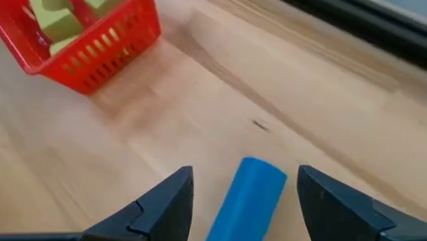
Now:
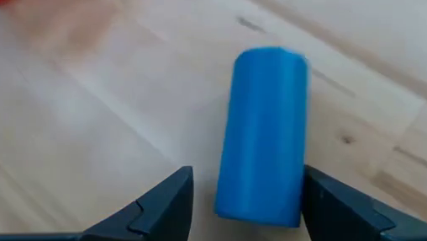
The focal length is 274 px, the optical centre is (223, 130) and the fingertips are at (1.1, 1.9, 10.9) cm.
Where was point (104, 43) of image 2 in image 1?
[159, 129]
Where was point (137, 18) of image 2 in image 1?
[183, 112]
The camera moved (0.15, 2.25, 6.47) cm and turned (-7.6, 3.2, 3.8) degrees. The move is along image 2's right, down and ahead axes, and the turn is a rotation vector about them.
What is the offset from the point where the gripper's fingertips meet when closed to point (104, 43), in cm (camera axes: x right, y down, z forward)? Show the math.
In image 1: (159, 129)
Lens distortion: small
With the camera's turn undone = (159, 129) rotated by (7.6, -3.2, -3.8) degrees = (141, 97)
Disparity in y = 97 - 43 = 54 px
Pixels from centre = 97 - 130 = -33 px
Depth = (focal length · move down - pixels from centre · move ahead) / disparity = (274 · 2.25 - (-33) · 6.47) / 54 = (616.5 - (-213.51)) / 54 = 830.01 / 54 = 15.4 cm
Right of the camera = (x - centre x) · depth / focal length = (104 - 223) · 15.4 / 274 = -6.7 cm
Down from the camera = (y - centre y) · depth / focal length = (43 - 130) · 15.4 / 274 = -4.9 cm
From the fingertips = (right, down, depth) - fingertips = (-6.7, -4.9, 15.4) - (1.1, 1.9, 10.9) = (-7.8, -6.8, 4.5) cm
Between the fingers? no
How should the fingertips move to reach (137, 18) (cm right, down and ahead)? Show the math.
In image 1: (183, 112)
Lens distortion: small
With the camera's turn undone = (183, 112) rotated by (7.6, -3.2, -3.8) degrees = (164, 78)
Disparity in y = 78 - 18 = 60 px
Pixels from centre = 78 - 130 = -52 px
Depth = (focal length · move down - pixels from centre · move ahead) / disparity = (274 · 2.25 - (-52) · 6.47) / 60 = (616.5 - (-336.44)) / 60 = 952.94 / 60 = 15.9 cm
Right of the camera = (x - centre x) · depth / focal length = (137 - 223) · 15.9 / 274 = -5.0 cm
Down from the camera = (y - centre y) · depth / focal length = (18 - 130) · 15.9 / 274 = -6.5 cm
From the fingertips = (right, down, depth) - fingertips = (-5.0, -6.5, 15.9) - (1.1, 1.9, 10.9) = (-6.1, -8.4, 5.0) cm
Between the fingers? no
